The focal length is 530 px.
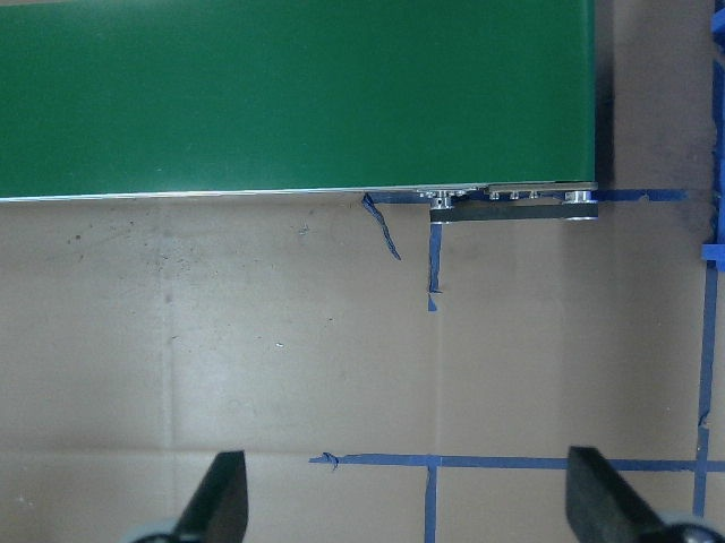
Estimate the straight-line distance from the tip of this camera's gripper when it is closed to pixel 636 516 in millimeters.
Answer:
68

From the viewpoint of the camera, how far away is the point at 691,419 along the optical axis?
46.4cm

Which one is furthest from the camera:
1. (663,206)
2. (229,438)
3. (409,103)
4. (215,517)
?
(229,438)

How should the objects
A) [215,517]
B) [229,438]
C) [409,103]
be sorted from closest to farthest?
[215,517] < [409,103] < [229,438]

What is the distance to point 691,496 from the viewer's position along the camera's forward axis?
1.536ft

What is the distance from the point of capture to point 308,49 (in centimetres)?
39.7

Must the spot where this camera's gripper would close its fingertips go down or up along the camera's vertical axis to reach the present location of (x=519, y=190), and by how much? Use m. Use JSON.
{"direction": "up", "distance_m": 0.117}

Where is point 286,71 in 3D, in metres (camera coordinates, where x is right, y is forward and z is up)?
(-0.060, 0.399, 0.151)

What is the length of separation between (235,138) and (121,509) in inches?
14.61

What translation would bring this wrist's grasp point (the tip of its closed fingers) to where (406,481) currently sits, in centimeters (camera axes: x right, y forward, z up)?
(2.6, 32.4, -13.6)

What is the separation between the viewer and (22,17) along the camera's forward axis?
40.9cm

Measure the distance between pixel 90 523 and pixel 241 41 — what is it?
0.466m

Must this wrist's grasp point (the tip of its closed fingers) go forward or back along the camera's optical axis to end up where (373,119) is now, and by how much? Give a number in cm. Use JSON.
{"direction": "forward", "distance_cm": 23.6}

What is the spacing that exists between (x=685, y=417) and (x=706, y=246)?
153 mm

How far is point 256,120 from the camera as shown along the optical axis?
0.402m

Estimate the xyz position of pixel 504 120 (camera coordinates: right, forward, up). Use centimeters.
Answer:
(10.4, 39.1, 11.2)

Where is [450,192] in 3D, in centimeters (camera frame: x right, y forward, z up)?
(6.6, 40.8, 6.1)

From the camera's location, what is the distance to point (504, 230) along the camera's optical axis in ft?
1.521

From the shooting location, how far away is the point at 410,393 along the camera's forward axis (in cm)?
47.9

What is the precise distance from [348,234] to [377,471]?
219mm

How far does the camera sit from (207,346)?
488mm

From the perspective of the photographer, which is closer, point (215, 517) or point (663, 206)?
point (215, 517)

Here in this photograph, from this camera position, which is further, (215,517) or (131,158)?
(131,158)

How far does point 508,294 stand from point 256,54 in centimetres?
28.7

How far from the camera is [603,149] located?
45.3cm

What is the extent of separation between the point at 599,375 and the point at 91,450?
0.478 metres

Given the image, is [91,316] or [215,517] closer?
[215,517]
